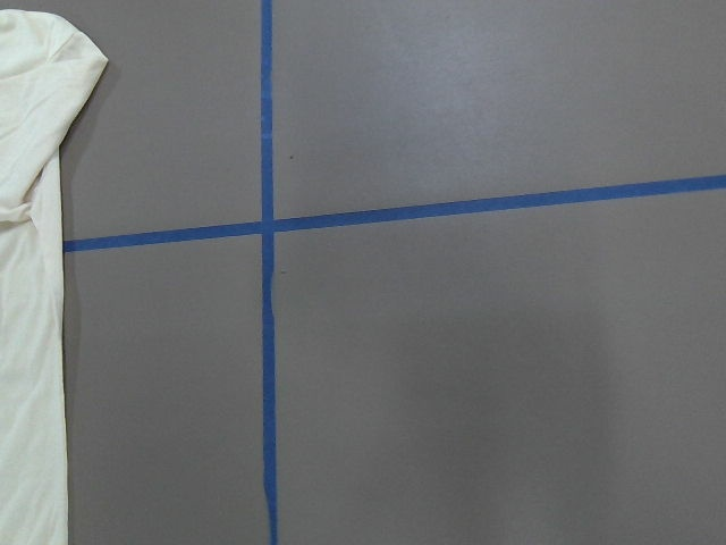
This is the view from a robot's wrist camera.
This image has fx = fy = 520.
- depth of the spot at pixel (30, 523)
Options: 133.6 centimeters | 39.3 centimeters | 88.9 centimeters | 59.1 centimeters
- 39.3 centimeters
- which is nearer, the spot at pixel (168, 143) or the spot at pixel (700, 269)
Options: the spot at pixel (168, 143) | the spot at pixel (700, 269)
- the spot at pixel (700, 269)
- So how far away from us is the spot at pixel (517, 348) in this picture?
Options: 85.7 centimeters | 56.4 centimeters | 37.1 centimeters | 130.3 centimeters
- 37.1 centimeters
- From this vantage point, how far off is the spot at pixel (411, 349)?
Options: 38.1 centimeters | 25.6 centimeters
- 38.1 centimeters
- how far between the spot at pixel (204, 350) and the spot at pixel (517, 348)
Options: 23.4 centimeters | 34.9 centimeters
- 23.4 centimeters
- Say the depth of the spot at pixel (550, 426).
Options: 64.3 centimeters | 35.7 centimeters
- 35.7 centimeters
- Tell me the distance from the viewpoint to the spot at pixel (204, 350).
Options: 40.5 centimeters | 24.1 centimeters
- 40.5 centimeters
